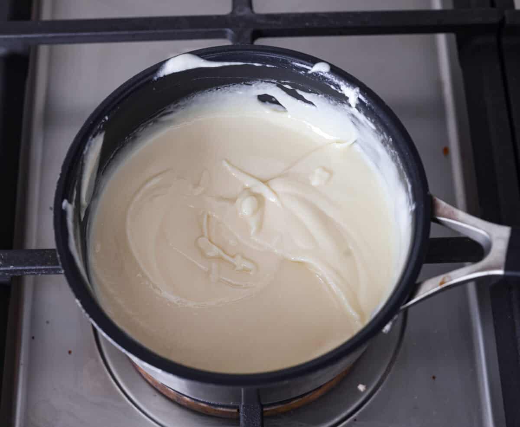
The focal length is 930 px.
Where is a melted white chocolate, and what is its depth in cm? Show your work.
Position in the image: (245, 233)
Endpoints: (89, 257), (393, 210)
Span in pixels = sqrt((393 - 89)^2 + (257 - 210)^2) = 308 px
True span ≈ 16.1 cm
Distance from the camera = focal length * true span / span in pixels = 930 * 16.1 / 308 = 48.6 cm
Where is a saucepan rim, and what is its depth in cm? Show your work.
Position in the image: (287, 372)
Endpoints: (56, 245), (428, 211)
Span in pixels = sqrt((428 - 56)^2 + (245 - 211)^2) = 374 px
True span ≈ 16.9 cm
Distance from the camera = focal length * true span / span in pixels = 930 * 16.9 / 374 = 42.0 cm
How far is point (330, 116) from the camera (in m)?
0.512
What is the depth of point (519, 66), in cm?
50.0
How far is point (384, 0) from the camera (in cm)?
54.9
